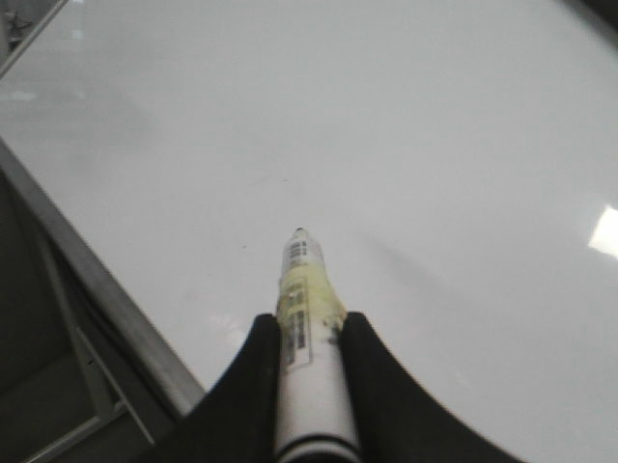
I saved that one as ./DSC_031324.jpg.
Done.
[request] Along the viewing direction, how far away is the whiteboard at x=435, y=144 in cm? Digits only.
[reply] 30.0
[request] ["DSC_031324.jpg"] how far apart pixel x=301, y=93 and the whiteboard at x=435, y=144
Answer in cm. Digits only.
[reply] 11.8
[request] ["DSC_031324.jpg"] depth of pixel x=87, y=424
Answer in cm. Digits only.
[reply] 115.2
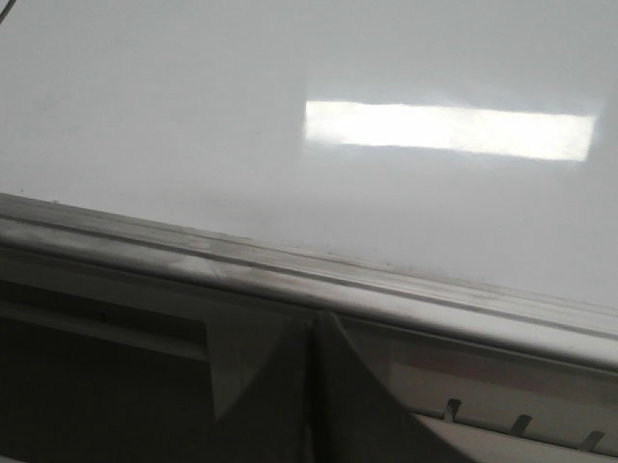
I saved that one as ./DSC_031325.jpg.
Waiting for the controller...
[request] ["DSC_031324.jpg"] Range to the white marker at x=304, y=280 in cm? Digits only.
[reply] 13.0
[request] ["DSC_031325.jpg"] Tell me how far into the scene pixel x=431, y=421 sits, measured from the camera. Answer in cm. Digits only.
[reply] 22.3
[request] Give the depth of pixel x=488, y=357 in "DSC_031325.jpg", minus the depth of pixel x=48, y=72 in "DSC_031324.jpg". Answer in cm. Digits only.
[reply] -35.8
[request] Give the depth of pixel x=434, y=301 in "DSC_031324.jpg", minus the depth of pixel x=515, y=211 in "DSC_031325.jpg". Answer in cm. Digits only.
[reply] 6.9
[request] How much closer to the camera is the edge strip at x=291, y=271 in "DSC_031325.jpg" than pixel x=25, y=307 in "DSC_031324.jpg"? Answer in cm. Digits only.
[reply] 86.9
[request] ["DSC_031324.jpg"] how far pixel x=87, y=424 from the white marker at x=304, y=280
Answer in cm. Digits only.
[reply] 125.2
